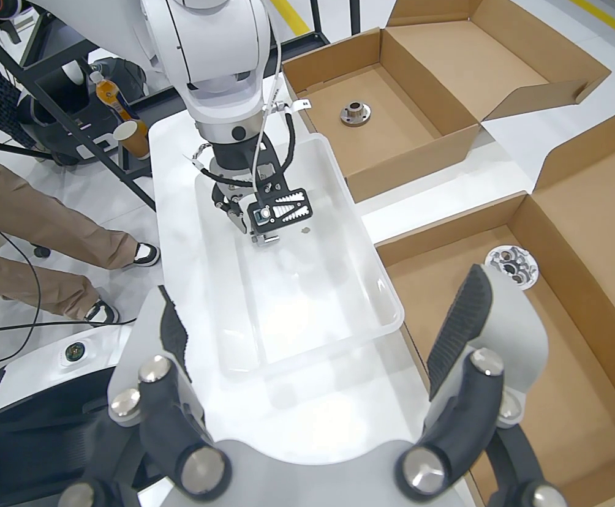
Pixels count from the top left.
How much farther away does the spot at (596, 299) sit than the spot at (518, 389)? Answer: Roughly 214 mm.
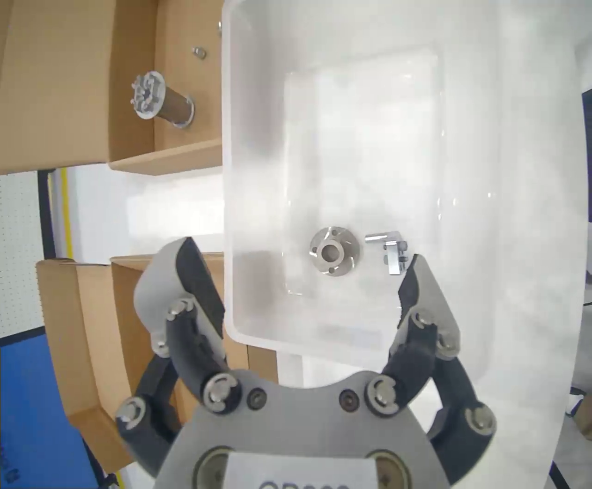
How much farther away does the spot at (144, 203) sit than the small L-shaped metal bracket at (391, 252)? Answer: Roughly 126 mm.
